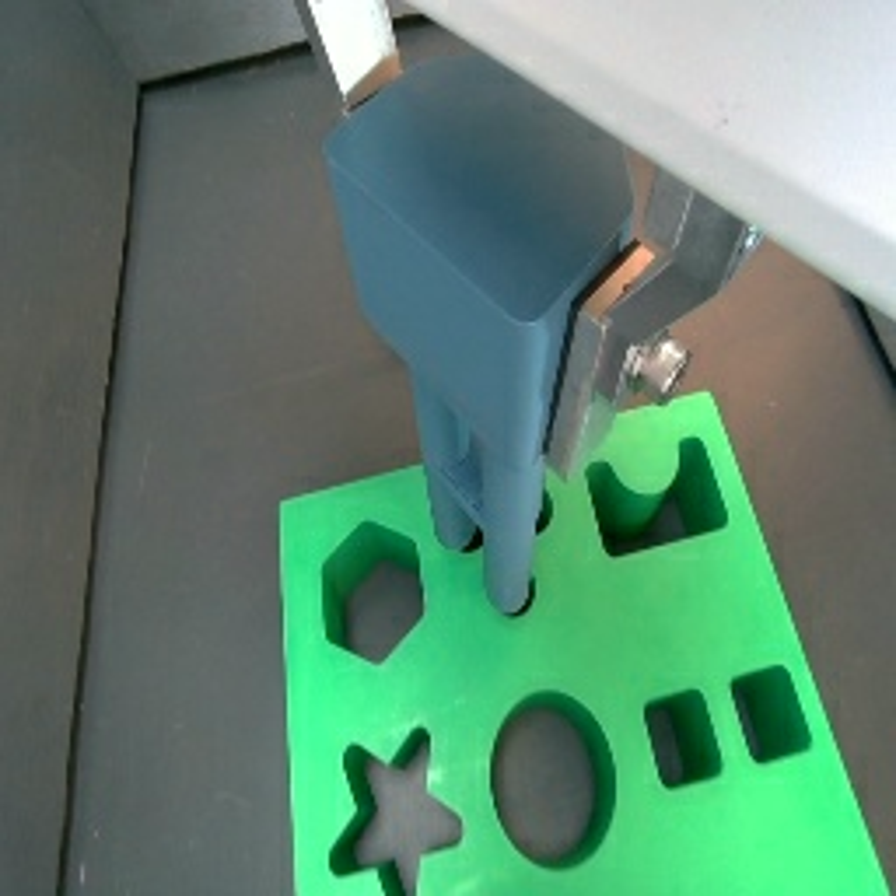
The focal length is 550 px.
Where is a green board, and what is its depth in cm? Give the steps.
Pixel: (659, 624)
Edges: (289, 665), (800, 644)
Size in the image = sqrt((800 - 289)^2 + (665 - 644)^2) = 511 px
Real size ≈ 23.0 cm
Depth = focal length * real size / size in the image = 550 * 23.0 / 511 = 24.8 cm
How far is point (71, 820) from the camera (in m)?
0.284
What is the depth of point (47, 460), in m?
0.325
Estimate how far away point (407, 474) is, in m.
0.282
